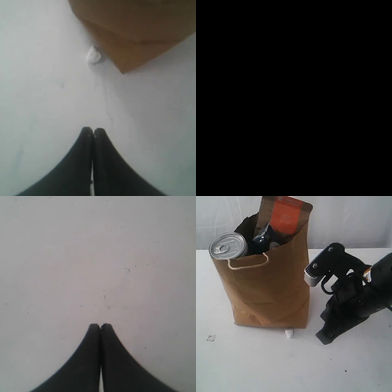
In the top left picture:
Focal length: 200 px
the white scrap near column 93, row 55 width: 0.021 m
